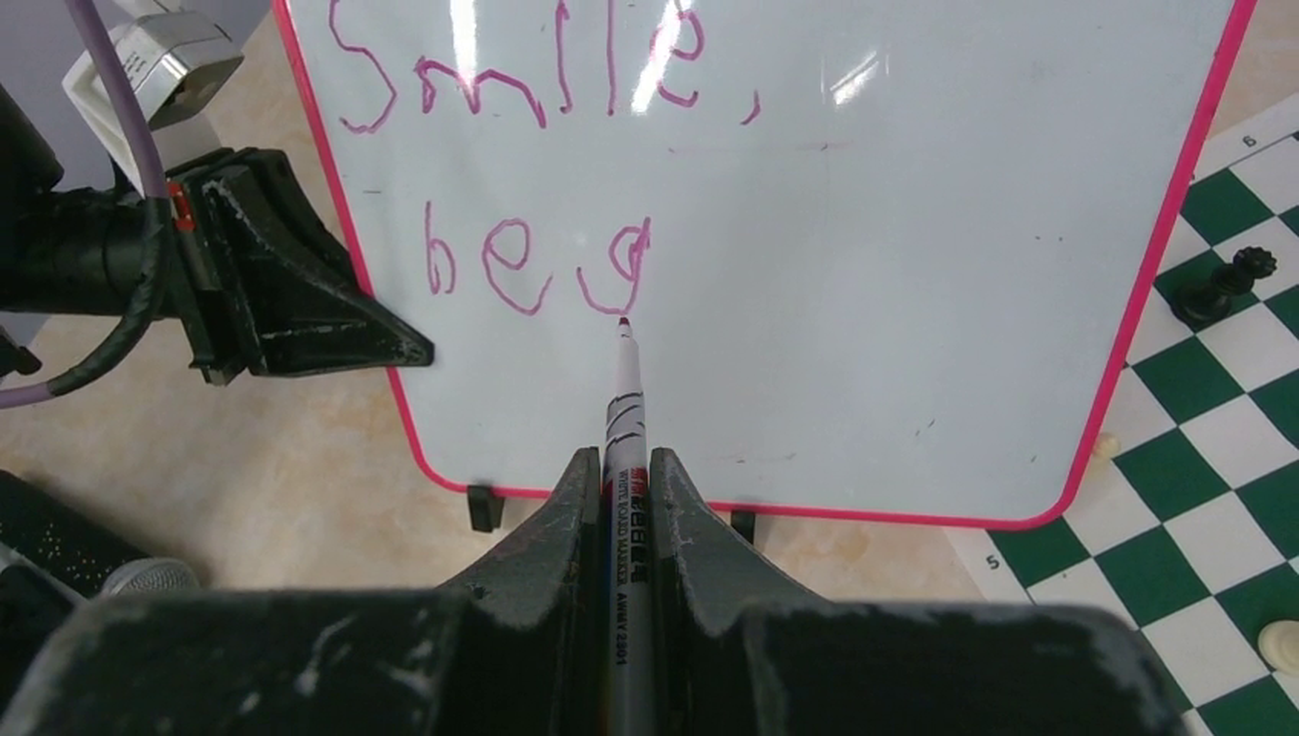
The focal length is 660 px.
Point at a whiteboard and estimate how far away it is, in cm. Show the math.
Position in the image: (846, 183)
Endpoints: (357, 262), (1155, 262)
Size in the image = 1155 - 357 = 798 px
Actual size ~ 34.2 cm
Depth = focal length * actual size / size in the image = 660 * 34.2 / 798 = 28.3 cm
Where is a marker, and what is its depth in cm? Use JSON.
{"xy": [624, 430], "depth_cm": 14.5}
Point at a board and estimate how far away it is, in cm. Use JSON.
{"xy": [1171, 548], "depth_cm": 32.3}
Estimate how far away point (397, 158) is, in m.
0.287
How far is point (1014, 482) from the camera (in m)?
0.306
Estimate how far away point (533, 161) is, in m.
0.277
